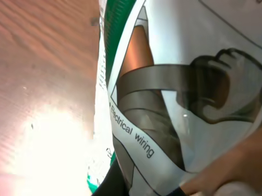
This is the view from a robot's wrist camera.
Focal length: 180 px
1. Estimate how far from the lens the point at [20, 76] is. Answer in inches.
10.5 in
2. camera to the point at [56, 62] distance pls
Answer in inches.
10.4 in
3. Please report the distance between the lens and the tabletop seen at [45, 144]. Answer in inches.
11.0 in
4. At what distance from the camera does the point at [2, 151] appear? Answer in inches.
11.0 in
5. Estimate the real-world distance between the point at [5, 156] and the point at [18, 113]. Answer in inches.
2.9 in
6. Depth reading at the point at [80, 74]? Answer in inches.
10.6 in
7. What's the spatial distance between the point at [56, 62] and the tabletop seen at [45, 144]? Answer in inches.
5.1 in
